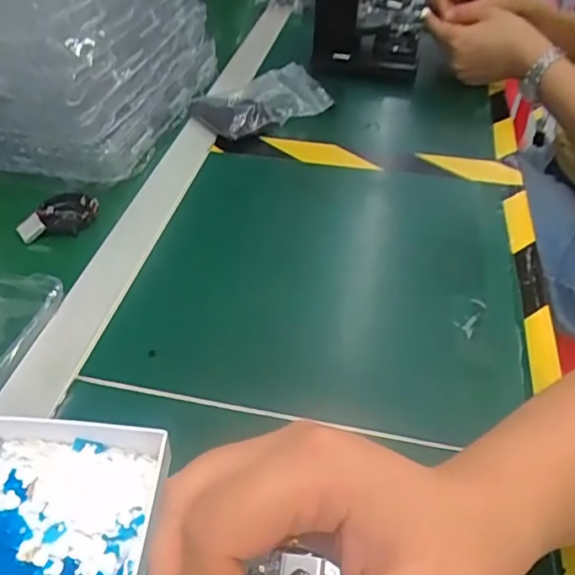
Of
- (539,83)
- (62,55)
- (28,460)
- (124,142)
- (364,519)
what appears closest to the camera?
(364,519)

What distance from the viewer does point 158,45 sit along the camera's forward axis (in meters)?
0.604

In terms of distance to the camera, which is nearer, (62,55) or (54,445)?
(54,445)

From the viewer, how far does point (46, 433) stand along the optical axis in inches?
12.00

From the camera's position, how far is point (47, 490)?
284mm

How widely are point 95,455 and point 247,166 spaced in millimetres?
344

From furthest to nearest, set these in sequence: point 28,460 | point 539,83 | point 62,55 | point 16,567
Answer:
point 539,83 → point 62,55 → point 28,460 → point 16,567

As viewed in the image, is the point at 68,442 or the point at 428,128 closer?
the point at 68,442

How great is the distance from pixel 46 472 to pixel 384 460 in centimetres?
19.9

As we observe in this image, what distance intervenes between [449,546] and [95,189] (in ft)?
1.470

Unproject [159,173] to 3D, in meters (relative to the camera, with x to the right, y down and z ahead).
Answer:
(-0.125, -0.111, 0.553)

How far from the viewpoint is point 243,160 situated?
1.858 ft

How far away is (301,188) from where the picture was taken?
0.552m

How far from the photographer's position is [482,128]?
647mm

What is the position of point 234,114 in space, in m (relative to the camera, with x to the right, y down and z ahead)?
(-0.054, -0.175, 0.577)

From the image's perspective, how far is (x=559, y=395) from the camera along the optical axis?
0.288m

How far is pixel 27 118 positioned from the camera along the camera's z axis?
0.504 m

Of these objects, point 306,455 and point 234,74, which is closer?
point 306,455

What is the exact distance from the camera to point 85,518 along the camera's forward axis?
275 millimetres

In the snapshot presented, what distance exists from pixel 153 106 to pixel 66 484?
39.8 centimetres

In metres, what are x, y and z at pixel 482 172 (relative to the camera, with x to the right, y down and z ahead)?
(0.185, -0.109, 0.550)

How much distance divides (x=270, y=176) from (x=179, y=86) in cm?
15.4

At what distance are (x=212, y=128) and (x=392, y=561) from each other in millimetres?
503
